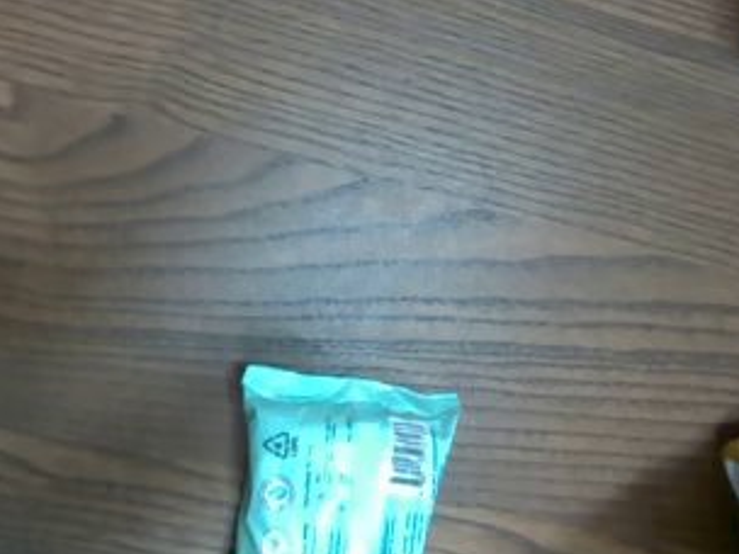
Looking through the camera, point x=528, y=159 is about 325 mm away.
The range from the camera to point x=331, y=195 is 307 mm.
A string stretched from point x=365, y=509 to point x=397, y=59 would measure 172 mm.
From the look of it, point x=674, y=1 is 340 mm from the camera.
From the camera's viewpoint, the closer of point x=365, y=509 and point x=662, y=224 is point x=365, y=509.
The camera sees point x=414, y=448 at a depth of 287 mm.
The distance from the camera to point x=397, y=59 is 313 mm.
